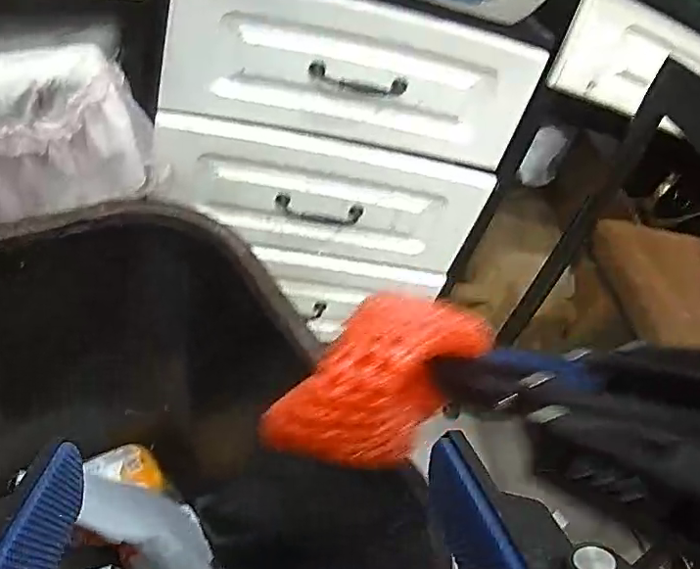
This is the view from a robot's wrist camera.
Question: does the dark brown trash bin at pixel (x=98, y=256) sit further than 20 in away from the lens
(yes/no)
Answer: no

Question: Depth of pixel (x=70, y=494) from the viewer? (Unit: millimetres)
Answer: 100

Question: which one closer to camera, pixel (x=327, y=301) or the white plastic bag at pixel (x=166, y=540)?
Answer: white plastic bag at pixel (x=166, y=540)

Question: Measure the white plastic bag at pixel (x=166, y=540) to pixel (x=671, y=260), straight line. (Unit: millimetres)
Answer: 667

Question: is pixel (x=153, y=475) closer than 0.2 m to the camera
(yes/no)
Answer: no

